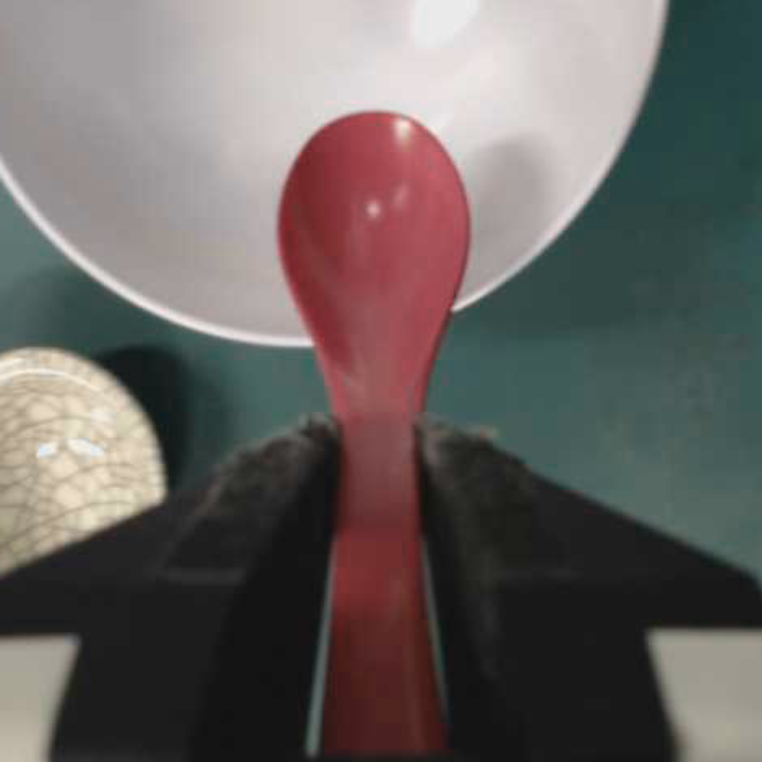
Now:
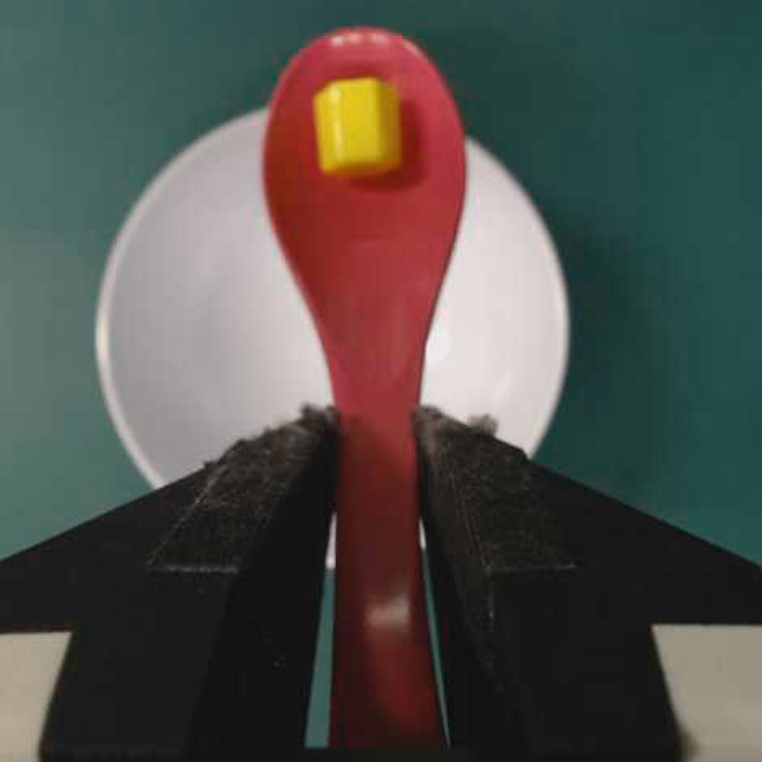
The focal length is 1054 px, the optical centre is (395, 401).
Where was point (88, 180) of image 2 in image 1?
out of view
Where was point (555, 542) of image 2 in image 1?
on the gripper
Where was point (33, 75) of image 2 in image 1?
out of view
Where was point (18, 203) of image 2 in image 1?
out of view
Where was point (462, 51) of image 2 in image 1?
out of view
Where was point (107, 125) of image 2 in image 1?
out of view
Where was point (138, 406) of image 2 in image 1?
[13, 120]
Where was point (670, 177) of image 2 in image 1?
out of view
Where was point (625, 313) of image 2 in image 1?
out of view
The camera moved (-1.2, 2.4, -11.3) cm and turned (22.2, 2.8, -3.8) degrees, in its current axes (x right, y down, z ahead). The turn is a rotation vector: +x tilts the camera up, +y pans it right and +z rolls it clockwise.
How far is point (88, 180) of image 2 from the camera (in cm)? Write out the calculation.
In image 1: out of view, so can't triangulate
Depth by eye ≈ 44.0 cm
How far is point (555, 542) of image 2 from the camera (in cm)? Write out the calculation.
In image 1: it moves with the camera, so can't triangulate
Depth by eye ≈ 9.4 cm
